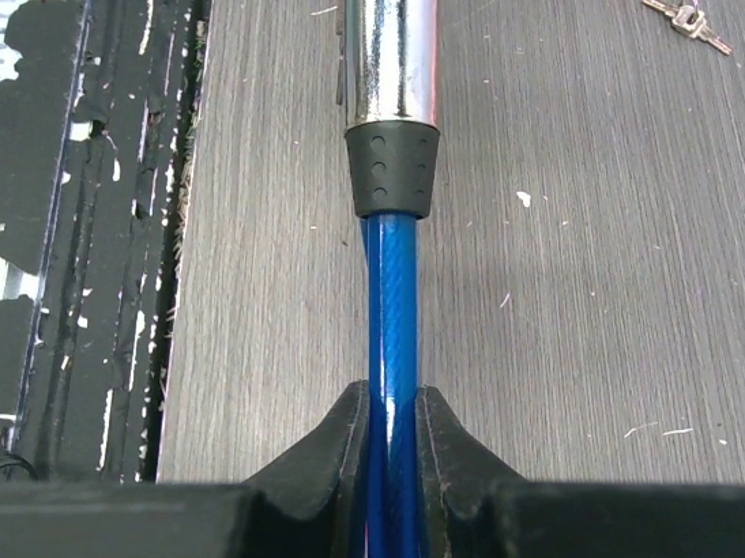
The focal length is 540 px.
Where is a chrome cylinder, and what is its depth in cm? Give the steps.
Location: (388, 37)
Edge pixels: (345, 64), (436, 64)
Size in pixels = 436 - 345 = 91 px
True size ≈ 2.3 cm
Depth = focal length * true size / size in pixels = 540 * 2.3 / 91 = 13.6 cm
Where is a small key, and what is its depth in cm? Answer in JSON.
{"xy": [695, 27], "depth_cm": 35.3}
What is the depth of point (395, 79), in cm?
12.7
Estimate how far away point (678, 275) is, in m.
0.307
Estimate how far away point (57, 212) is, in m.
0.287
